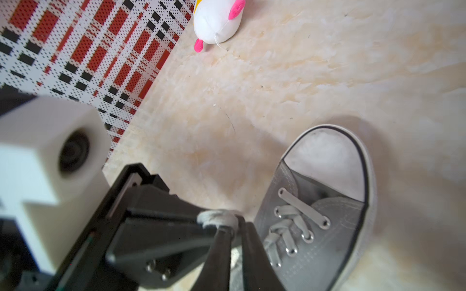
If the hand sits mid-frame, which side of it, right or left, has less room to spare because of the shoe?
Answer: right
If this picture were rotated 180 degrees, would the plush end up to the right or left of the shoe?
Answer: right
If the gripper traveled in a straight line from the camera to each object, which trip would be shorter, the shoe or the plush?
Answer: the shoe
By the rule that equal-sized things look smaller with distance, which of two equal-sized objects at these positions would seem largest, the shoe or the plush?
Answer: the shoe
